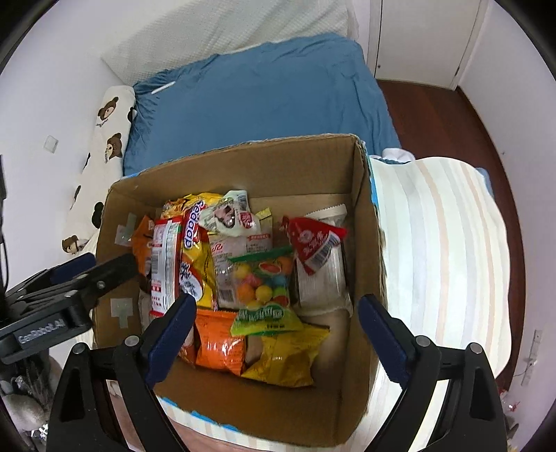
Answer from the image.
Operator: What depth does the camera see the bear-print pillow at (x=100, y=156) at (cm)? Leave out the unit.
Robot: 79.2
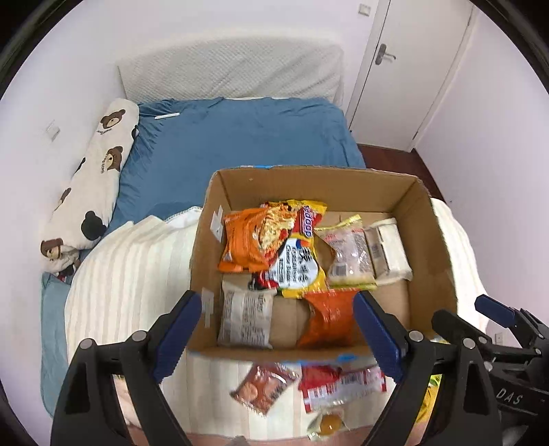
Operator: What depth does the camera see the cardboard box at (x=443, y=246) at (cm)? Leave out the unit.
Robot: 21.2
